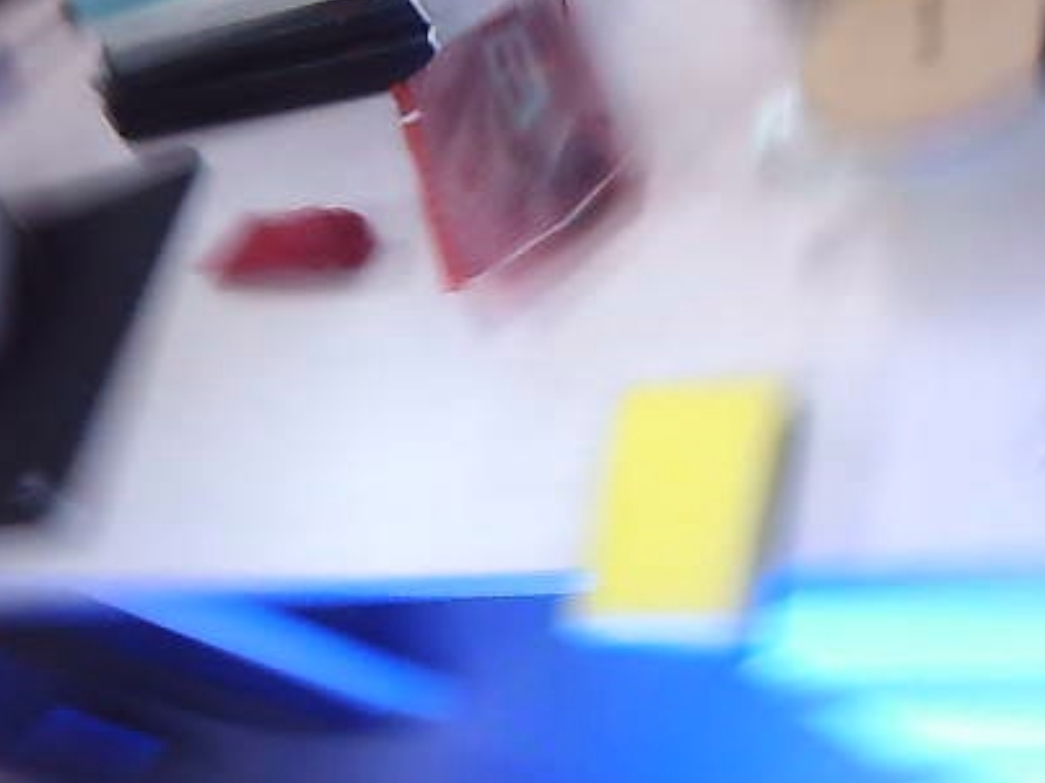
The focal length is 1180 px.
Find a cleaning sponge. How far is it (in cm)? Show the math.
Location: (680, 504)
Edge pixels: (657, 643), (716, 380)
Span in the image = √((716 − 657)² + (643 − 380)²) = 270 px
True span ≈ 10.3 cm
Depth = focal length × true span ÷ span in the image = 1180 × 10.3 ÷ 270 = 45.0 cm
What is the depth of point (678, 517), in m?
0.436
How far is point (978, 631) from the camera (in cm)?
40.3
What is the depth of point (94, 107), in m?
0.912
